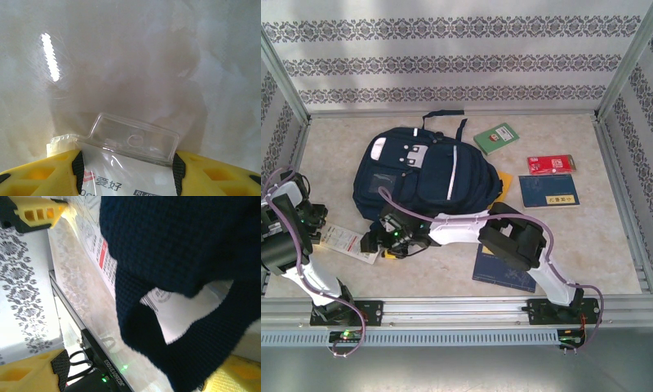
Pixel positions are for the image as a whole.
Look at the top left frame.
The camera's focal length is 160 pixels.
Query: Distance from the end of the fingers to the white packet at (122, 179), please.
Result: approx 1.4cm
